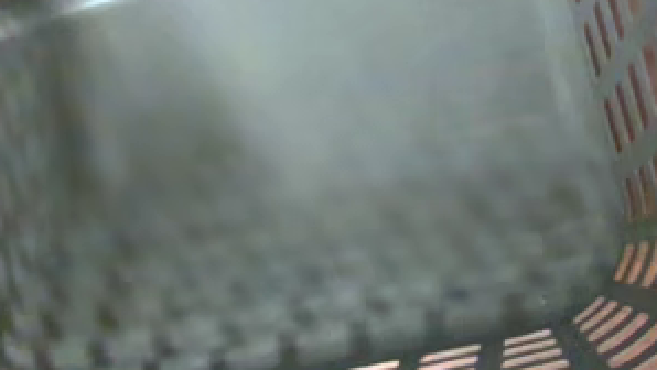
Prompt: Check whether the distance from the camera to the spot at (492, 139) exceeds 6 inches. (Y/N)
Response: Y

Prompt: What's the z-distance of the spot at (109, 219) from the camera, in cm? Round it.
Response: 39 centimetres

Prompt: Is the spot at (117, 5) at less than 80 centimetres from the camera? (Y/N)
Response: Y

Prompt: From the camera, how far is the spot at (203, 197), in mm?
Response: 379 millimetres

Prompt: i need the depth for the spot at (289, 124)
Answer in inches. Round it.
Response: 15 inches

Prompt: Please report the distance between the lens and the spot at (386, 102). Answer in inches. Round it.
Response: 14 inches

